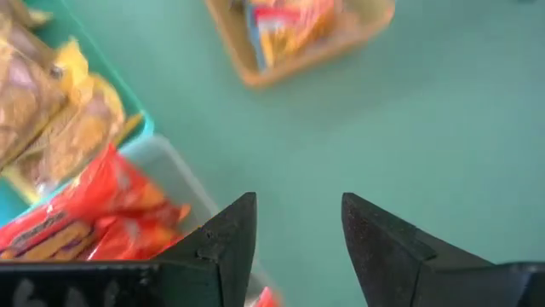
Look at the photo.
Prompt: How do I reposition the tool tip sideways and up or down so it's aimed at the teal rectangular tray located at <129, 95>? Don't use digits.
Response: Seventeen centimetres to the left and one centimetre up.

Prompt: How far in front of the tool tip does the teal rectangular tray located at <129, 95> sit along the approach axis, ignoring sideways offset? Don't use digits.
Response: Twenty-one centimetres.

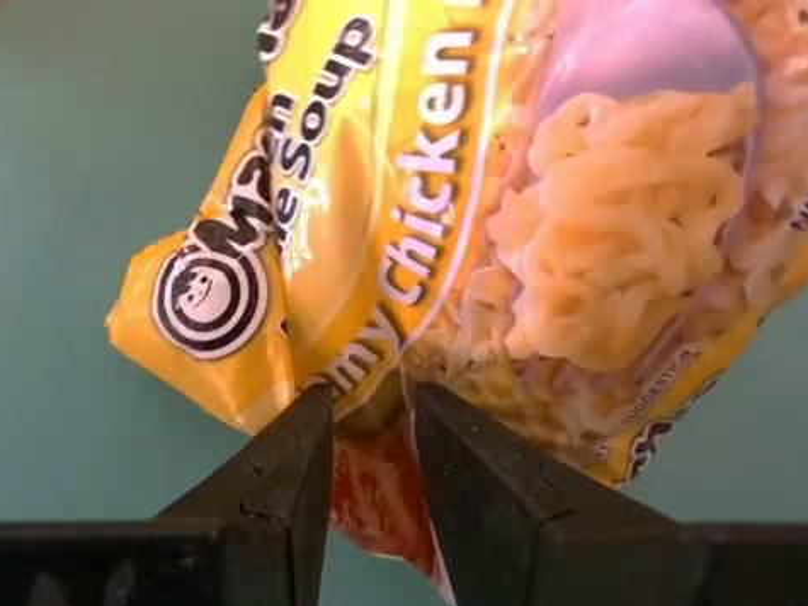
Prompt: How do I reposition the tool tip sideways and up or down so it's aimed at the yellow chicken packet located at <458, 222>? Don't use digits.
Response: One centimetre to the right and four centimetres up.

